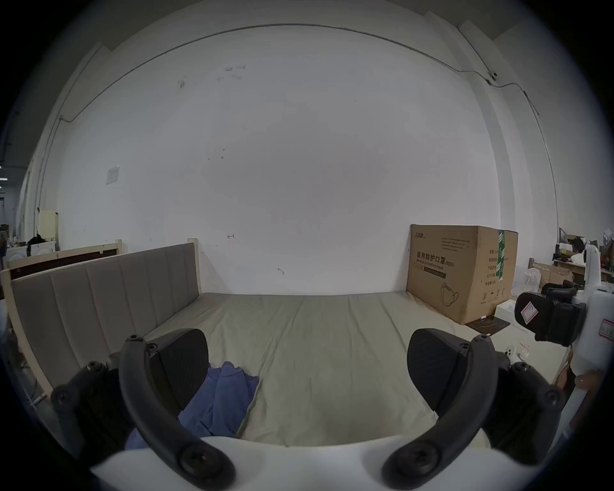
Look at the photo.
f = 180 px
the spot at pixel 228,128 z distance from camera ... 102.8 centimeters
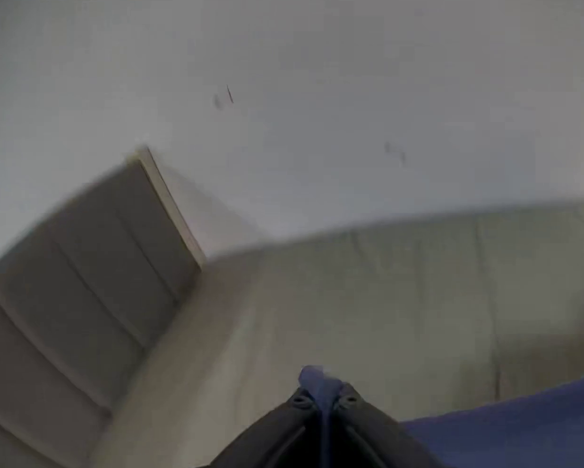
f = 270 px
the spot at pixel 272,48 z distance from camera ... 47.2 centimeters
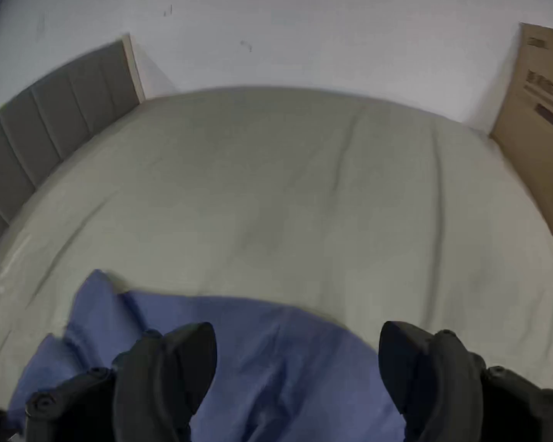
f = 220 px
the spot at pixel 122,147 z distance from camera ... 46.2 centimeters
